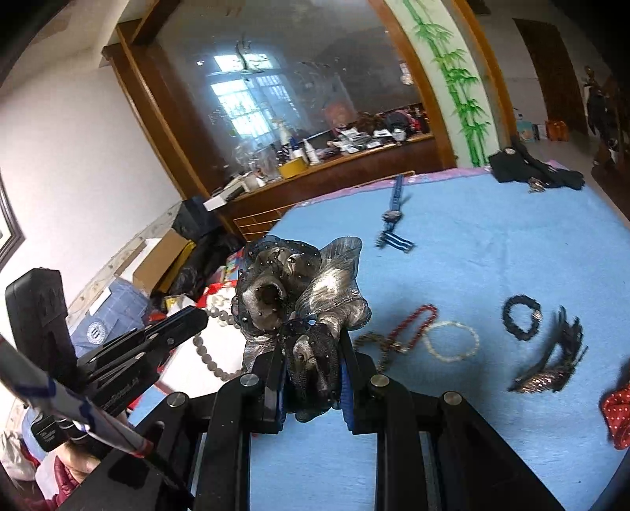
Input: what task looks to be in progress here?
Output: picking up or sorting hair accessories and jewelry
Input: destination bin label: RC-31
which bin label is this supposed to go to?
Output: It should go to the bin labeled RC-31.
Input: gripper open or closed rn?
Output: closed on an item
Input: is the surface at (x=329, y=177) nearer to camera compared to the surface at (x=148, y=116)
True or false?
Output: true
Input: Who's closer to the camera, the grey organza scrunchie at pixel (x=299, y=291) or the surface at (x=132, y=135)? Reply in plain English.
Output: I'd say the grey organza scrunchie at pixel (x=299, y=291).
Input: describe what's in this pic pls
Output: A black gripper holds a shiny dark grey, gauzy scrunchie over a blue cloth scattered with bracelets, a watch and hair accessories, with a large mirror and a cluttered ledge behind.
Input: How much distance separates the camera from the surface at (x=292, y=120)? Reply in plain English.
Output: I'd say 92.5 cm.
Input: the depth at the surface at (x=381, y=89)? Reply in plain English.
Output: The depth is 66.9 cm.
